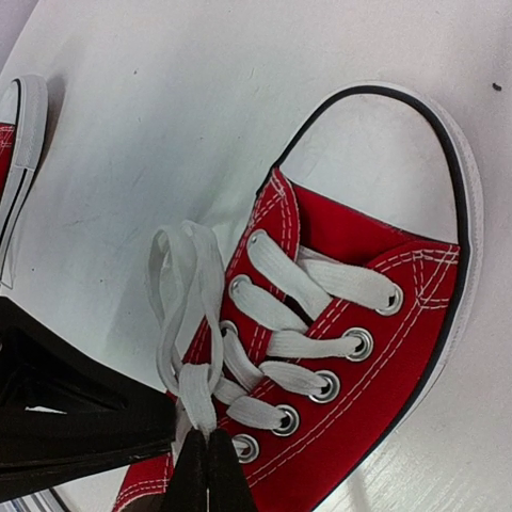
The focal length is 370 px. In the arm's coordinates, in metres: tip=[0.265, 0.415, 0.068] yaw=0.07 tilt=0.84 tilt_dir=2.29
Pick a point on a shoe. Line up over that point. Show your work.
Shoe: pixel (362, 351)
Spot straight below the gripper: (218, 440)
Offset right in the picture ≈ 0.035 m
Offset up in the picture ≈ 0.024 m
Picture right, in the arm's axes = (cos(yaw), sin(yaw)) = (cos(0.07), sin(0.07)) = (0.998, 0.070)
Picture up, in the arm's axes = (-sin(yaw), cos(yaw)) = (-0.070, 0.998)
Move = offset right × picture right + offset up × picture up = 0.035 × (0.998, 0.070) + 0.024 × (-0.070, 0.998) = (0.033, 0.026) m
Goal = tip + move = (0.265, 0.415) + (0.033, 0.026) = (0.298, 0.441) m
Distance to move = √(0.033² + 0.026²) = 0.042 m
Lined up before the move (within 0.02 m)? 0.042 ≥ 0.02, so no
